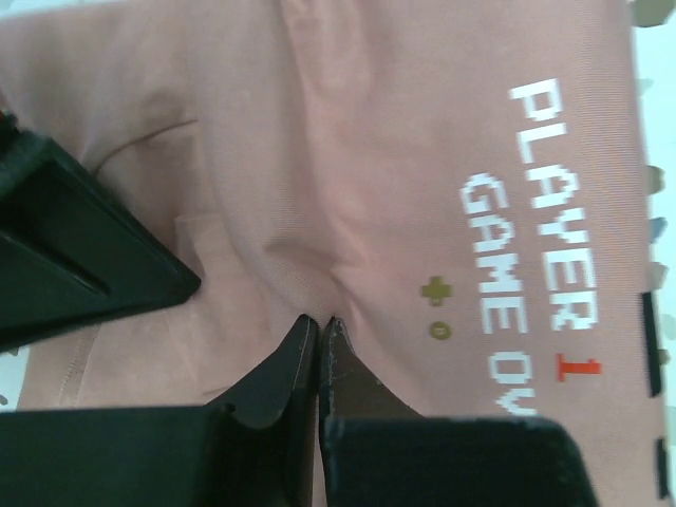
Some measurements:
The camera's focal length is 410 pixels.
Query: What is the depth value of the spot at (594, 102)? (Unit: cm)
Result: 13.2 cm, roughly.
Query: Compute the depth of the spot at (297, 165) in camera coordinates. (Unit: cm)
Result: About 15.4 cm.
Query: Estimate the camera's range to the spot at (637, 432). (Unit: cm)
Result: 13.6 cm.
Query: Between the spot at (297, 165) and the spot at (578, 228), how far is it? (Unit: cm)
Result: Close to 10.0 cm.
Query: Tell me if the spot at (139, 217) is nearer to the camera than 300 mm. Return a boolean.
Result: True
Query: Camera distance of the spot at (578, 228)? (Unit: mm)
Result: 136 mm or so.
